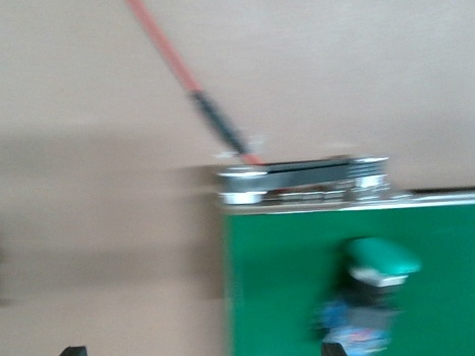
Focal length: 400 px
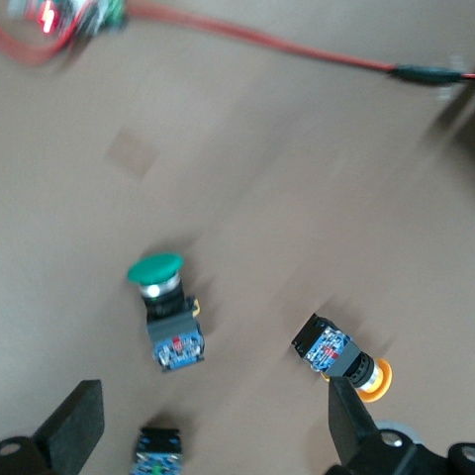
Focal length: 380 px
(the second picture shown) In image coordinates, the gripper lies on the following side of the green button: right.
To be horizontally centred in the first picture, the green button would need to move left.
